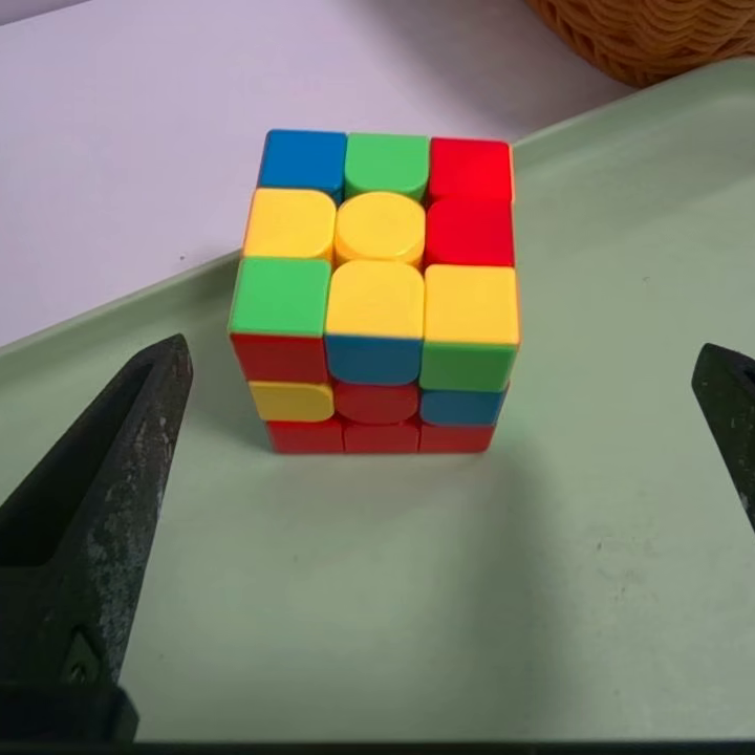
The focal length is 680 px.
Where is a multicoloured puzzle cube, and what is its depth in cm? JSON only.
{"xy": [374, 295], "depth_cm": 13.2}
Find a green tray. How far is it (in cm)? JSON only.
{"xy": [662, 524], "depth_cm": 16.6}
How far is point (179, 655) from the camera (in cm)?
15.0
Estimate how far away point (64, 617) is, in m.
0.072
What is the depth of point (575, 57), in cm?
26.5
